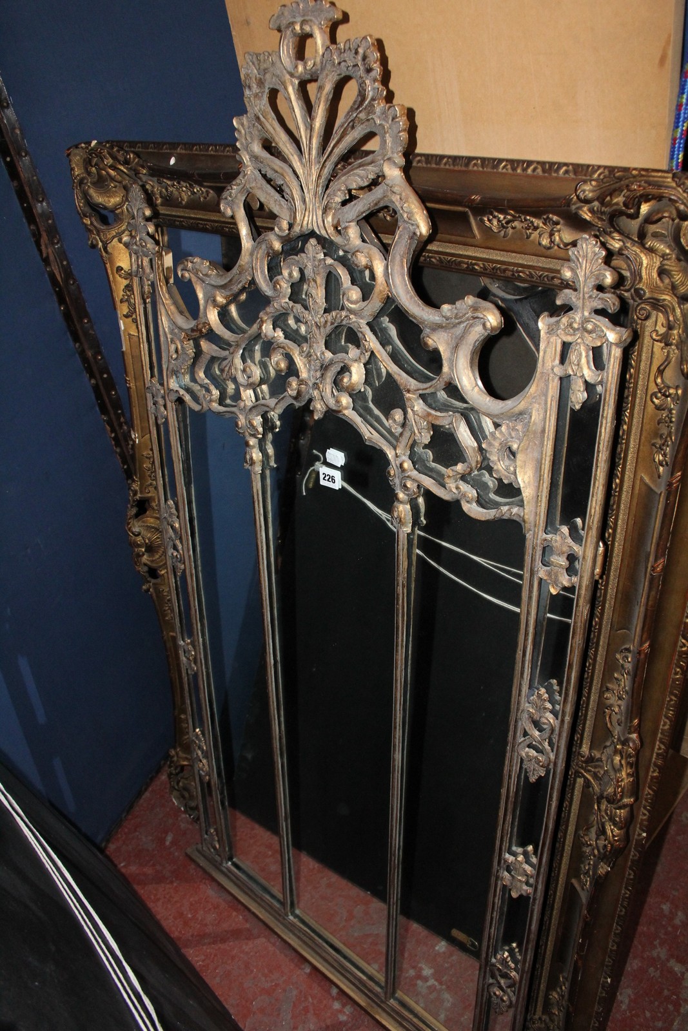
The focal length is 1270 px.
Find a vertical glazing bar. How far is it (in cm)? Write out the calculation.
Pixel: (397, 740)
Edge pixels: (389, 995), (414, 520)
Apparent span = sqrt((414 - 389)**2 + (995 - 520)**2) = 476 px
Physical span ~ 66.0 cm
Distance from the camera = focal length * physical span / apparent span = 1270 * 66.0 / 476 = 176.1 cm
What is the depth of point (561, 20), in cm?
147.0
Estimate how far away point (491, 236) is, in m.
1.410
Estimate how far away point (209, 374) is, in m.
1.770
